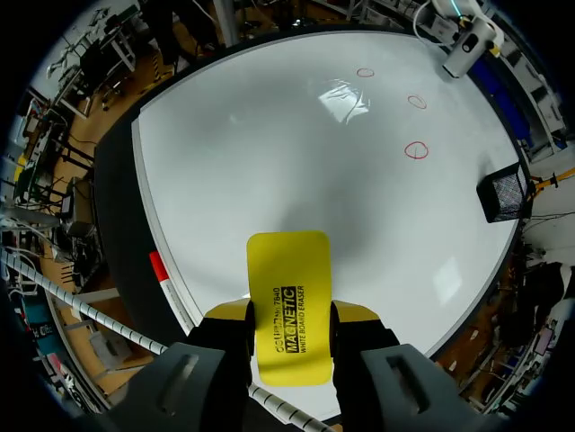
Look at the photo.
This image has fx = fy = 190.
> Along the viewing direction, how far away is the surface at <272, 321>?
3.8 inches
> Guess how far the surface at <335, 215> is from the lens.
7.6 inches
> What is the distance between the camera and the surface at <313, 79>?
8.7 inches
> For this image, determine the depth of the surface at <149, 320>.
6.9 inches
